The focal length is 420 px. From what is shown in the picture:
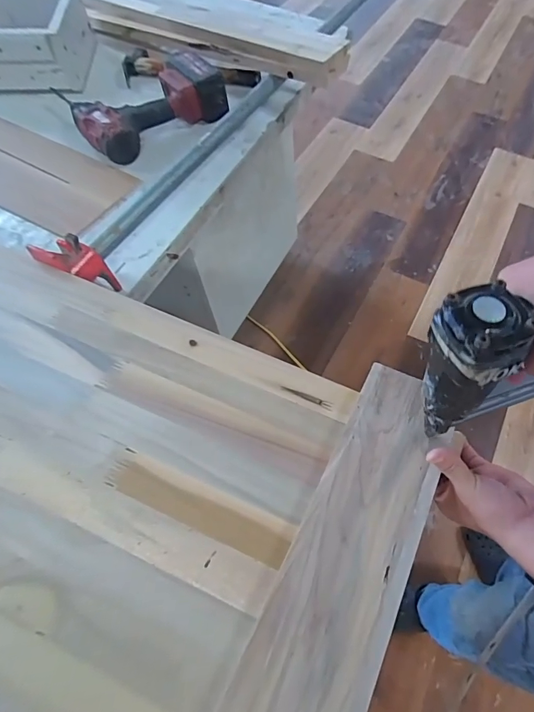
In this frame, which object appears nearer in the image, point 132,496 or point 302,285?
point 132,496

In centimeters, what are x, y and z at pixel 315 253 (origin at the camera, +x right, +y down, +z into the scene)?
(20.6, -38.4, 158.3)

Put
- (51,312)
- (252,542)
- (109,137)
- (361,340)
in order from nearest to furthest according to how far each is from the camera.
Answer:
(252,542) → (51,312) → (109,137) → (361,340)

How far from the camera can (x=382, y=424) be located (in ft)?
1.279

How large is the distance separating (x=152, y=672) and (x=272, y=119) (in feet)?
2.837

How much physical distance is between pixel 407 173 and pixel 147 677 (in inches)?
76.60

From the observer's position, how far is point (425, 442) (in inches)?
14.84

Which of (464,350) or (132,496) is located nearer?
(464,350)

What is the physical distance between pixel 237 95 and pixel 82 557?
0.855 metres

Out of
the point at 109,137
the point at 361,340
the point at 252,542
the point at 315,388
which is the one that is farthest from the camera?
the point at 361,340

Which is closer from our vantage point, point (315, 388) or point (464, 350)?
point (464, 350)

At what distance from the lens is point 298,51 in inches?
30.29

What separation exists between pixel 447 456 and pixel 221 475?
0.211 m

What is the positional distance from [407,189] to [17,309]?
165.7 cm

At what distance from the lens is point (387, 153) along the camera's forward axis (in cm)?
195.2

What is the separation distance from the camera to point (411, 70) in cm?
215.8

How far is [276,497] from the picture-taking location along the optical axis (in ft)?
1.272

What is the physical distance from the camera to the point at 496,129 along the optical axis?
6.226ft

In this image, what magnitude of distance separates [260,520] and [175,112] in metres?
0.721

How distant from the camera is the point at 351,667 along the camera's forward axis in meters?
0.296

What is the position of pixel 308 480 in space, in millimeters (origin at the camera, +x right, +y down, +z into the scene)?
(44, 119, 391)

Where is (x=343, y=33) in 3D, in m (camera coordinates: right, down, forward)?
(0.198, -0.768, 1.007)

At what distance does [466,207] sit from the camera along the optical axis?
5.343 ft
